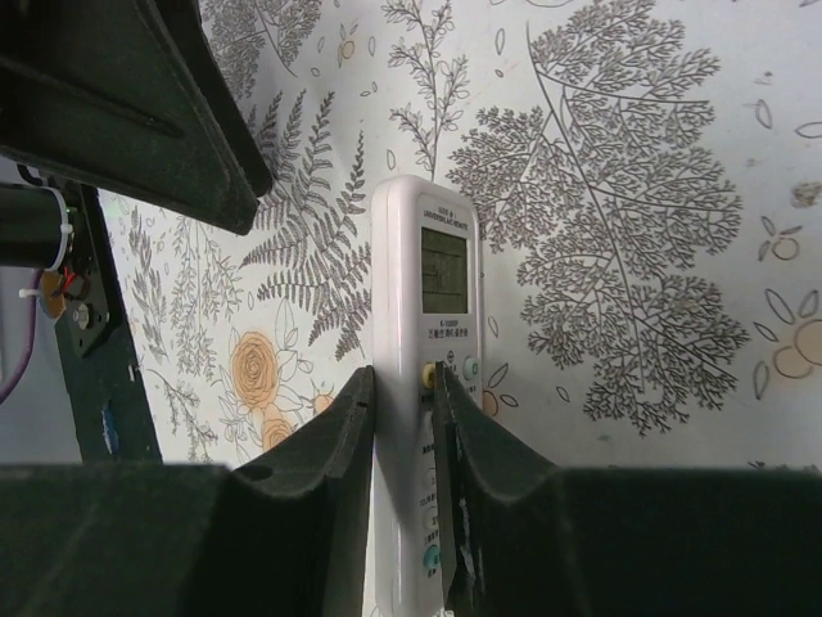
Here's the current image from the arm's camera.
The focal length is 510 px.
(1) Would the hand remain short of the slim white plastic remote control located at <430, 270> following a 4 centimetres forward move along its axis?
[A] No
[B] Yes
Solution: [A]
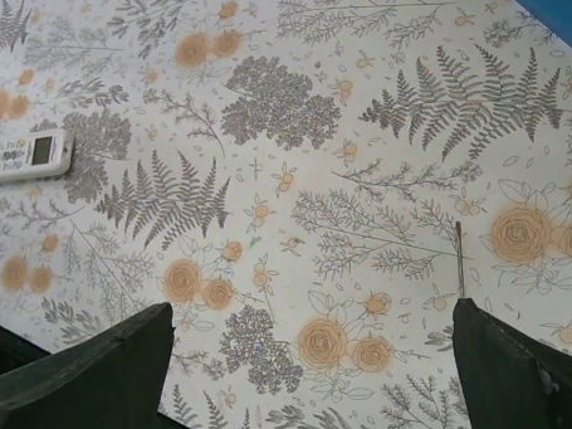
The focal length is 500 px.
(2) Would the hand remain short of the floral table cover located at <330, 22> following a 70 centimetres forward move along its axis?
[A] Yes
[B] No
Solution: [B]
